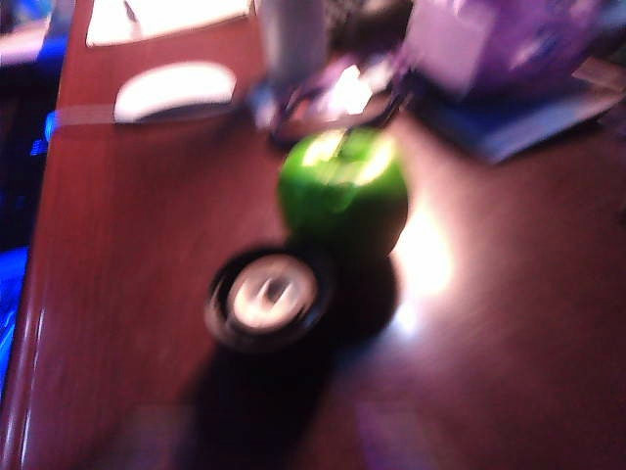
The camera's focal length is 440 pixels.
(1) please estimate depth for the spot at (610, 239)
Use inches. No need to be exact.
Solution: It's roughly 11in from the lens.
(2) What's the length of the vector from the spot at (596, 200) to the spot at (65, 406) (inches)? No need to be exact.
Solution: Roughly 14in.
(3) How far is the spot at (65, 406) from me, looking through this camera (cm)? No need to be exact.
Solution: 22cm from the camera.
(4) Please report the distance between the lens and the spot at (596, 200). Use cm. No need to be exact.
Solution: Close to 31cm.
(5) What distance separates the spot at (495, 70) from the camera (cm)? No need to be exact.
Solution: It's roughly 36cm from the lens.
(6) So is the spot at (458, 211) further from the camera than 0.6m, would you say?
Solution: No.
